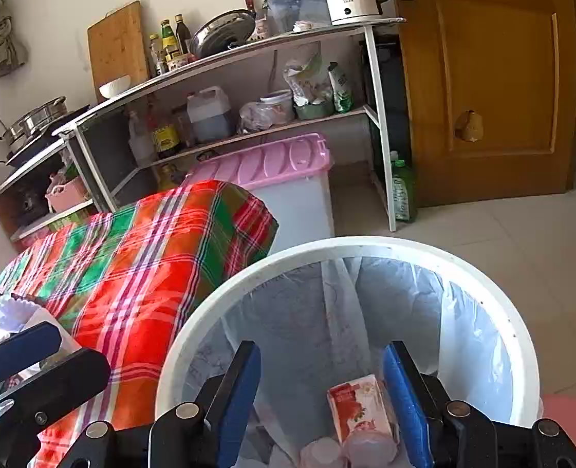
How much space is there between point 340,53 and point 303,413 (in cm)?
124.9

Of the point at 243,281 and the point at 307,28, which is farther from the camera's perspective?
the point at 307,28

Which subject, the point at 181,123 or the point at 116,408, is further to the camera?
the point at 181,123

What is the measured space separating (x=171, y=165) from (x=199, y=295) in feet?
3.906

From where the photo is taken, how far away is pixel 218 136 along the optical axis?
1211 mm

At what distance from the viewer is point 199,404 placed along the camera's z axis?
7.8cm

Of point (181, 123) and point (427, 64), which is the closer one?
point (427, 64)

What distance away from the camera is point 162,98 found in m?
1.168

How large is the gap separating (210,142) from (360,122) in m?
0.619

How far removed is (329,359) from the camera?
0.958 feet

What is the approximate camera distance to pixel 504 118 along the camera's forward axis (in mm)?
916

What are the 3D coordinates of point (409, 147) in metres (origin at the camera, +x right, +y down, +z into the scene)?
(0.439, -0.330, 1.084)

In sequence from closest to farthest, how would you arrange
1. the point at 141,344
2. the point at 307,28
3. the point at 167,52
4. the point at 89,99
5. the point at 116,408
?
1. the point at 116,408
2. the point at 141,344
3. the point at 307,28
4. the point at 167,52
5. the point at 89,99

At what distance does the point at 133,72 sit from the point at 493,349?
1482 millimetres

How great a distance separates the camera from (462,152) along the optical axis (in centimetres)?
101.6

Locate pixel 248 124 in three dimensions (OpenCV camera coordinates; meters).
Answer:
(-0.157, -0.424, 1.172)

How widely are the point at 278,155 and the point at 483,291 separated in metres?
0.941

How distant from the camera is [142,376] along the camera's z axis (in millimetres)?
197

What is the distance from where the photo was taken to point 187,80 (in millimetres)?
1157

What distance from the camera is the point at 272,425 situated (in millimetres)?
250

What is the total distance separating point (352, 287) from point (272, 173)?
71.9cm

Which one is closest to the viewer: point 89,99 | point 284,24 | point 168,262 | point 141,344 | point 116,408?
point 116,408

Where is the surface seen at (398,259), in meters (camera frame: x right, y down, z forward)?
(0.090, 0.020, 0.247)
